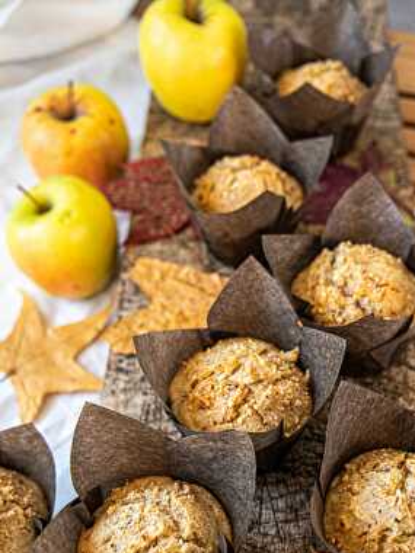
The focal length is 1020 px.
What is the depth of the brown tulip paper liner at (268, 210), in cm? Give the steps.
Edges: (199, 234), (332, 136)
Physical span ~ 9.8 cm
Span in pixels = sqrt((332 - 199)**2 + (234 - 136)**2) = 165 px
Depth = focal length * physical span / span in pixels = 1020 * 9.8 / 165 = 60.6 cm
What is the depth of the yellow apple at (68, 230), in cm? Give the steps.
Edges: (61, 176), (61, 298)
Physical span ~ 7.1 cm
Span in pixels = 298 - 176 = 122 px
Depth = focal length * physical span / span in pixels = 1020 * 7.1 / 122 = 59.4 cm
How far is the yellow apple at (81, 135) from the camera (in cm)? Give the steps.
Edges: (20, 135), (129, 136)
Physical span ~ 6.9 cm
Span in pixels = sqrt((129 - 20)**2 + (136 - 135)**2) = 109 px
Depth = focal length * physical span / span in pixels = 1020 * 6.9 / 109 = 64.6 cm
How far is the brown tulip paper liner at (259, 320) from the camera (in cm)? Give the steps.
Edges: (139, 335), (274, 458)
Physical span ~ 9.1 cm
Span in pixels = sqrt((274 - 139)**2 + (458 - 335)**2) = 183 px
Depth = focal length * physical span / span in pixels = 1020 * 9.1 / 183 = 50.7 cm
